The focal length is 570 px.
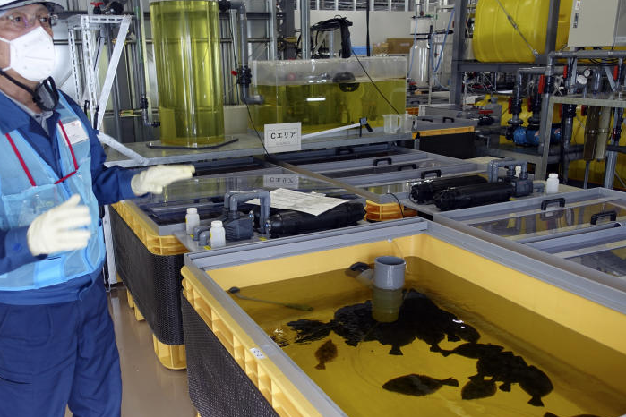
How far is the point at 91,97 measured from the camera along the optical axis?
319cm

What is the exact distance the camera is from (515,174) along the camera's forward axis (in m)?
2.63

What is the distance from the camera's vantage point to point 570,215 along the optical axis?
227 centimetres

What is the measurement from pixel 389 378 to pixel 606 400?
20.6 inches

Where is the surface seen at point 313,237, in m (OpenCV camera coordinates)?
(0.00, 0.10, 1.94)

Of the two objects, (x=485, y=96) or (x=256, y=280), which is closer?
(x=256, y=280)

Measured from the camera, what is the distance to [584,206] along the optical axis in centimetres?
239

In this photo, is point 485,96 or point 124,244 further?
point 485,96

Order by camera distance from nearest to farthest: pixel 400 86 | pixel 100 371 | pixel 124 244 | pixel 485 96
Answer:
1. pixel 100 371
2. pixel 124 244
3. pixel 400 86
4. pixel 485 96

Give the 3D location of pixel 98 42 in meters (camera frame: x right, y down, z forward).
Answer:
(-1.26, -0.97, 3.32)

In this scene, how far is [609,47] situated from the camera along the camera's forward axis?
4.85 m

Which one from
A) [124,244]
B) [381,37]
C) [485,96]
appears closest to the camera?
[124,244]

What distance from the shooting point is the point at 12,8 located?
1.38m

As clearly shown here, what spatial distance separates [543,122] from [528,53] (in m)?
1.41

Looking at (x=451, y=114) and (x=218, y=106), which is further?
(x=451, y=114)

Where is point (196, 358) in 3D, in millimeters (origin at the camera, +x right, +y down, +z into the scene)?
(-372, 480, 1779)

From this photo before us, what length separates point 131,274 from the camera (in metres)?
2.95

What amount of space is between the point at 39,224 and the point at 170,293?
1153 mm

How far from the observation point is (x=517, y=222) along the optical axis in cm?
216

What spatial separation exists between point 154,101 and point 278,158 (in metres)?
3.25

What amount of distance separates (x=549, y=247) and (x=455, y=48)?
16.4 ft

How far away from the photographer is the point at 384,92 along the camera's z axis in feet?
12.6

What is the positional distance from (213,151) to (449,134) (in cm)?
192
